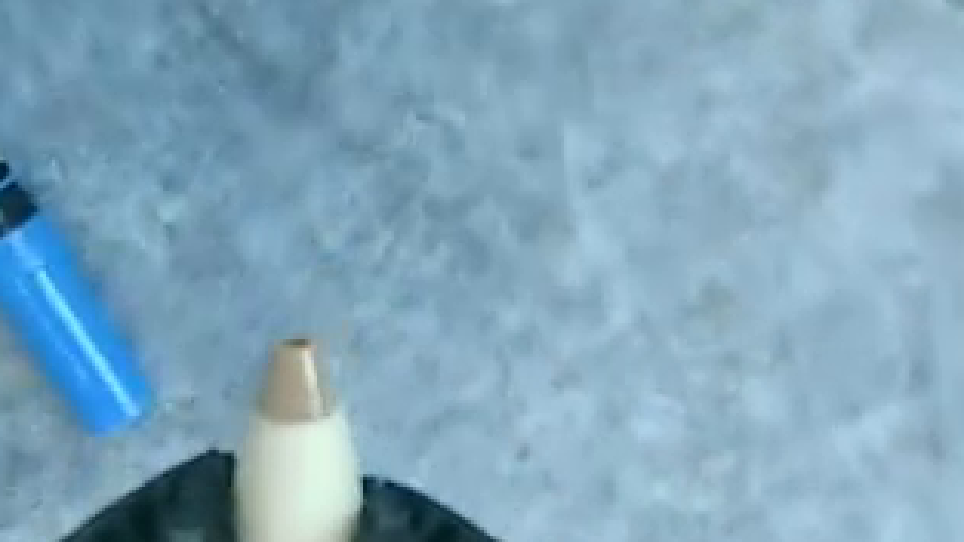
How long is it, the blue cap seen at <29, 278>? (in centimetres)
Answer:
2.5 cm
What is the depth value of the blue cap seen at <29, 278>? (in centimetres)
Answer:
14.8 cm
